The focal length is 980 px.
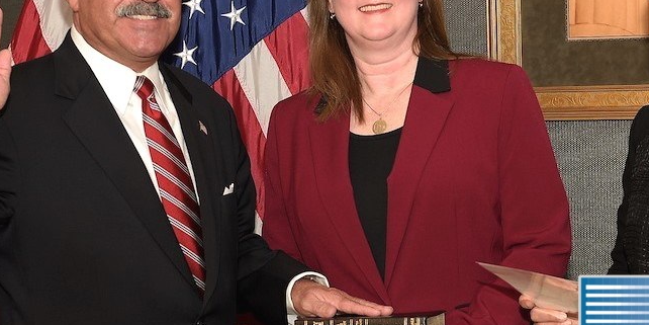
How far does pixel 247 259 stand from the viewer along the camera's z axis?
2861 millimetres

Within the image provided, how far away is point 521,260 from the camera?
8.34 ft

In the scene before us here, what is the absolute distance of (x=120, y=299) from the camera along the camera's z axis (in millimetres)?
2458

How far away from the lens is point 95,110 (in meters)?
2.52

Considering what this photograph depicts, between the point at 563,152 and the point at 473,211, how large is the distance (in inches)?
53.2

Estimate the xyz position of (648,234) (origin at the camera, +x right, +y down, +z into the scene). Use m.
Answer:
(0.74, 0.17, 2.21)

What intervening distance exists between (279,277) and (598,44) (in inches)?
67.1

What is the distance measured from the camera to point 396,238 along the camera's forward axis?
8.46 ft

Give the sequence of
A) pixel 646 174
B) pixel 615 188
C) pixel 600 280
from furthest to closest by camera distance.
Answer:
pixel 615 188
pixel 646 174
pixel 600 280

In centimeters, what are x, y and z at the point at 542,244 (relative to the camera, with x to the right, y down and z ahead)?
(58, 22, 256)

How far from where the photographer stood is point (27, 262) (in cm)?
247

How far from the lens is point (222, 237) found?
2.65 meters

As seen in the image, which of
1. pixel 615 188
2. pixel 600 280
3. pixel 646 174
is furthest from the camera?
pixel 615 188

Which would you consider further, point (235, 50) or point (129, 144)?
point (235, 50)

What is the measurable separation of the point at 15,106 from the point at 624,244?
60.8 inches

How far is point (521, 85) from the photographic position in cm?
268

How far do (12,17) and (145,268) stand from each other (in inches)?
101

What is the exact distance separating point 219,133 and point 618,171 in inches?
67.9

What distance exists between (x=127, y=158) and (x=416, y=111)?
0.77m

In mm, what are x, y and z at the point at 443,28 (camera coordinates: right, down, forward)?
(351, -394, 2872)

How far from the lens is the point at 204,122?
2792 millimetres

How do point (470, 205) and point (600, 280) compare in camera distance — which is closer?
point (600, 280)

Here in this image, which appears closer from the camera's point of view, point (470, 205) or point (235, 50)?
point (470, 205)
